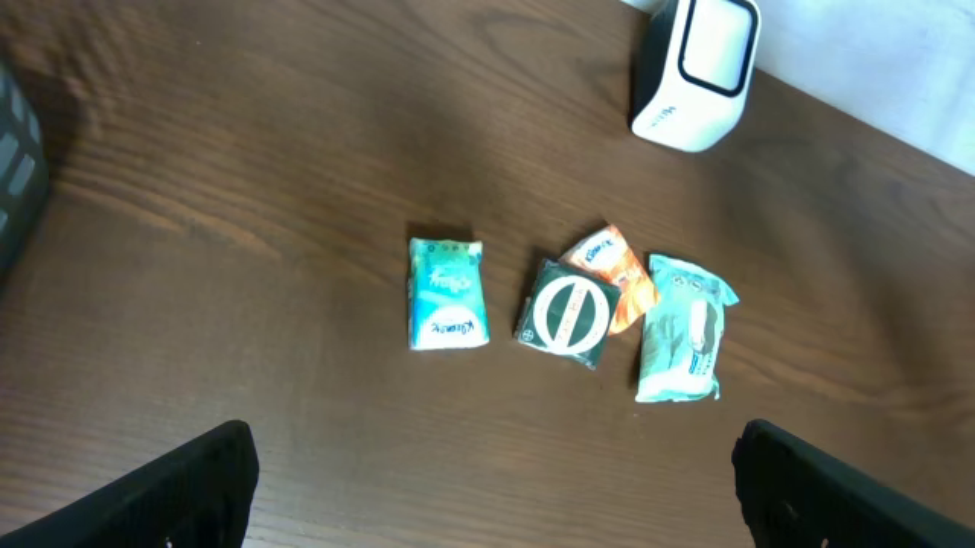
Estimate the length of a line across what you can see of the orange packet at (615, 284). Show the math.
Physical size ≈ 7.4 cm
Edges: (587, 239), (637, 318)
Size in the image = √((637 - 587)² + (318 - 239)²) = 93 px
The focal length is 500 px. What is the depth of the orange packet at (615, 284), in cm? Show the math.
Distance from the camera = focal length × physical size / size in the image = 500 × 7.4 / 93 = 39.8 cm
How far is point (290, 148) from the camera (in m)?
0.350
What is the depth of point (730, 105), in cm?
42.7
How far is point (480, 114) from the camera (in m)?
0.411
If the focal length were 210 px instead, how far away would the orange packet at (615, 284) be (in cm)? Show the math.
Distance from the camera = focal length × physical size / size in the image = 210 × 7.4 / 93 = 16.7 cm
